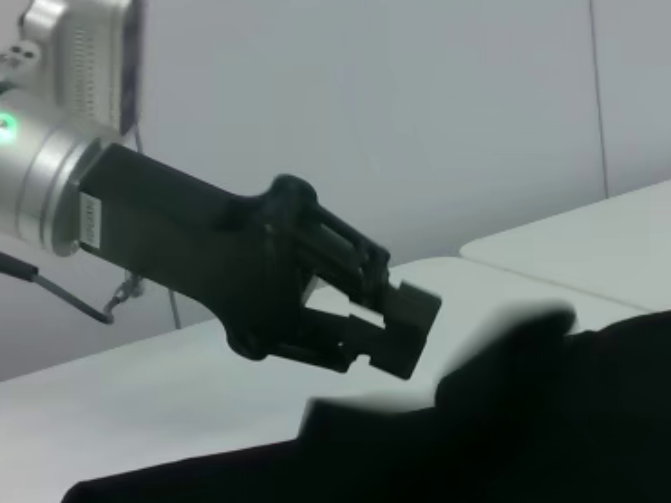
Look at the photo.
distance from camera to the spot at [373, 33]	874 millimetres.
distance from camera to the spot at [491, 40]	913 millimetres.
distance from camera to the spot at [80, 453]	598 millimetres.
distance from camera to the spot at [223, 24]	829 millimetres.
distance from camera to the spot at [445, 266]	831 millimetres.
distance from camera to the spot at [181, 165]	837 millimetres.
